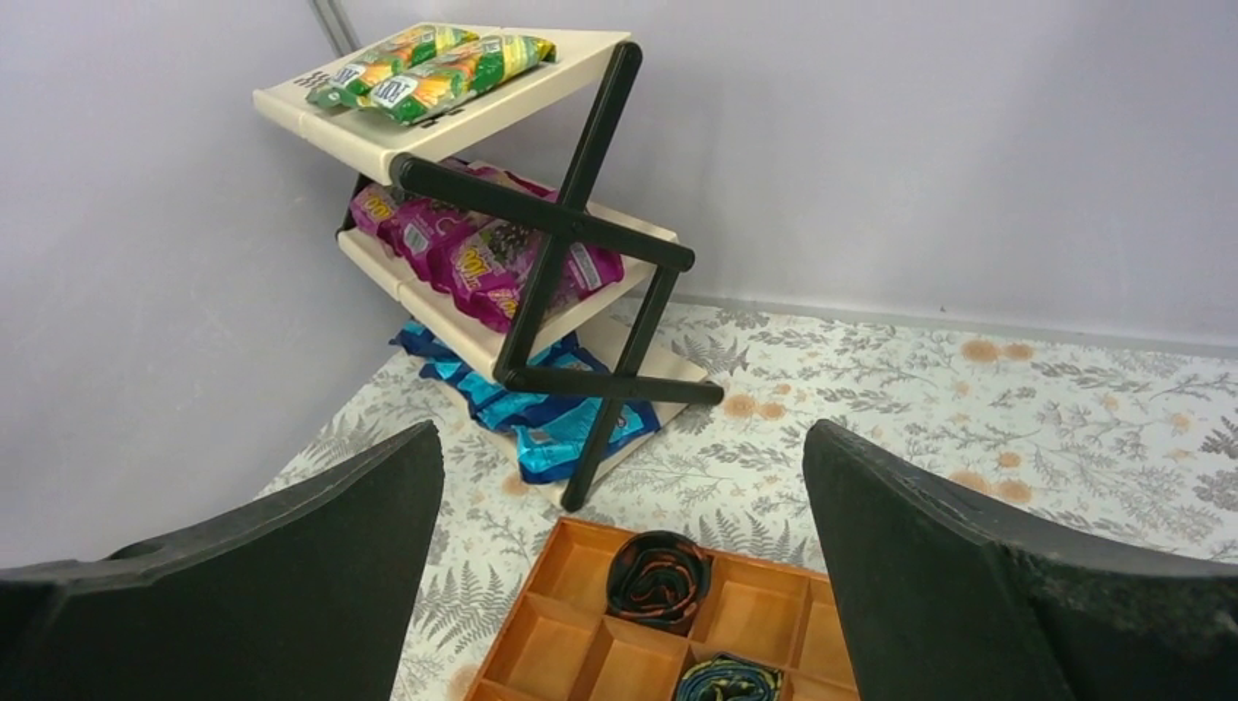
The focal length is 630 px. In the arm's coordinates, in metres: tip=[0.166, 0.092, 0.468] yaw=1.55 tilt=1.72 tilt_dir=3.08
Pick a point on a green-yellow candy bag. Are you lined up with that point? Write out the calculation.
Green-yellow candy bag: at (457, 76)
Where the gripper would land if lowered straight down: below the image
Gap right in the image ≈ -0.139 m
Gap up in the image ≈ 0.419 m
Image right, in the arm's axes = (cos(yaw), sin(yaw)) = (cos(1.55), sin(1.55)) = (0.021, 1.000)
Image up, in the arm's axes = (-sin(yaw), cos(yaw)) = (-1.000, 0.021)
Move = gap right * image right + gap up * image up = -0.139 * (0.021, 1.000) + 0.419 * (-1.000, 0.021) = (-0.422, -0.130) m
Goal = tip + move = (0.166, 0.092) + (-0.422, -0.130) = (-0.256, -0.038) m
Length of the move = sqrt((-0.422)^2 + (-0.130)^2) = 0.442 m
Lined up (within 0.02 m)? 0.442 >= 0.02, so no
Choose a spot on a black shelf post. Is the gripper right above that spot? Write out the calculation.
Black shelf post: at (561, 218)
Where the gripper would land if lowered straight down: below the image
Gap right in the image ≈ -0.090 m
Gap up in the image ≈ 0.382 m
Image right, in the arm's axes = (cos(yaw), sin(yaw)) = (cos(1.55), sin(1.55)) = (0.021, 1.000)
Image up, in the arm's axes = (-sin(yaw), cos(yaw)) = (-1.000, 0.021)
Move = gap right * image right + gap up * image up = -0.090 * (0.021, 1.000) + 0.382 * (-1.000, 0.021) = (-0.384, -0.082) m
Goal = tip + move = (0.166, 0.092) + (-0.384, -0.082) = (-0.218, 0.010) m
Length of the move = sqrt((-0.384)^2 + (-0.082)^2) = 0.393 m
Lined up (within 0.02 m)? 0.393 >= 0.02, so no
